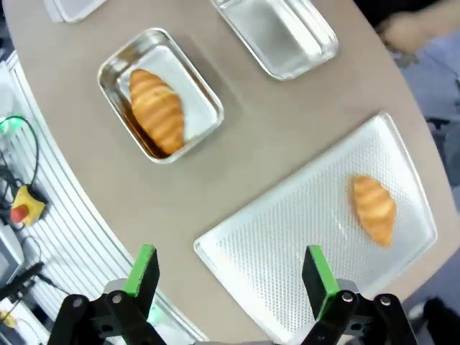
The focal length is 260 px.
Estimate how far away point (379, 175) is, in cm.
40.8
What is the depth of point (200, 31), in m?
0.376
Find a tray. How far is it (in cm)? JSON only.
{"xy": [253, 251], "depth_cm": 42.9}
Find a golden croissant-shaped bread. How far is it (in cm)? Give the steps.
Location: (157, 107)
Edge pixels: (139, 124), (176, 93)
Size in the image = sqrt((176 - 139)^2 + (124 - 93)^2) = 48 px
True size: about 7.0 cm
Distance = focal length * true size / size in the image = 260 * 7.0 / 48 = 37.9 cm
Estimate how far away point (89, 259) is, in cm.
58.1
